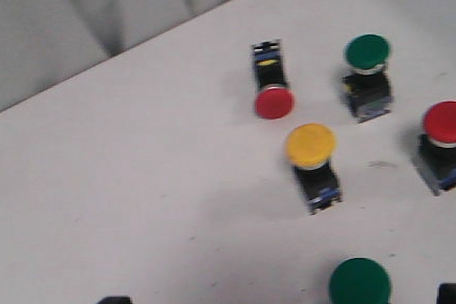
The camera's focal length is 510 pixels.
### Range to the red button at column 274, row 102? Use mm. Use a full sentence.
In camera coordinates, the red button at column 274, row 102 has a depth of 472 millimeters.

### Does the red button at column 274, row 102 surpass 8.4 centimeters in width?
no

